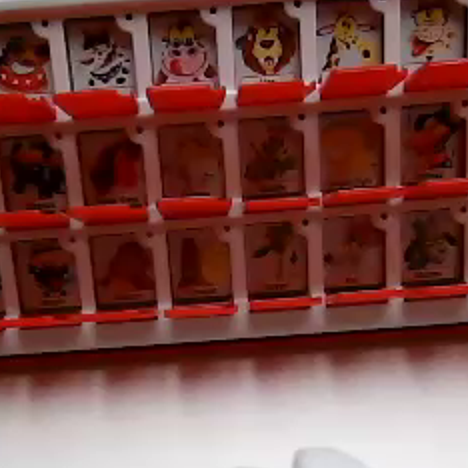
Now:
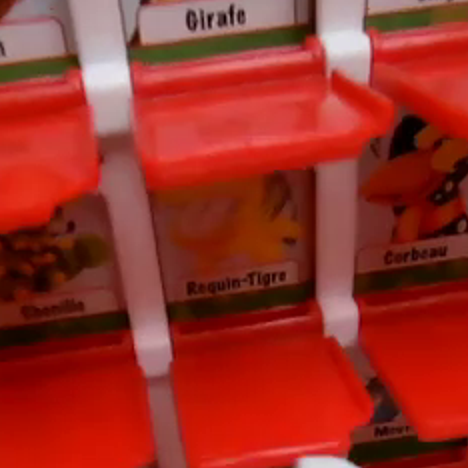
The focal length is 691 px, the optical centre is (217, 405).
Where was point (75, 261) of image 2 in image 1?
[285, 165]
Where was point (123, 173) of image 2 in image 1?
[312, 121]
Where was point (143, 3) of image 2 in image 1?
[323, 69]
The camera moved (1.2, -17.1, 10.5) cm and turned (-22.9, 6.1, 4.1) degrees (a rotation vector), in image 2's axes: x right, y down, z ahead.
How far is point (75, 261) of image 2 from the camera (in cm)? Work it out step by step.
Match in image 1: (285, 165)
Lens distortion: small
With the camera's turn undone = (285, 165) rotated by (22.9, -6.1, -4.1) degrees = (185, -219)
Parallax in y = -219 - 261 = -480 px
Pixels from centre = -219 - 405 = -624 px
Depth = (focal length * move down - pixels from centre * move ahead) / parallax = (691 * (-17.1) - (-624) * 10.5) / (-480) = (-11816.1 - (-6552)) / (-480) = -5264.1 / (-480) = 11.0 cm
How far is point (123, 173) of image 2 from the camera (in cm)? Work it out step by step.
Match in image 1: (312, 121)
Lens distortion: small
With the camera's turn undone = (312, 121) rotated by (22.9, -6.1, -4.1) degrees = (216, -293)
Parallax in y = -293 - 173 = -466 px
Pixels from centre = -293 - 405 = -698 px
Depth = (focal length * move down - pixels from centre * move ahead) / parallax = (691 * (-17.1) - (-698) * 10.5) / (-466) = (-11816.1 - (-7329)) / (-466) = -4487.1 / (-466) = 9.6 cm
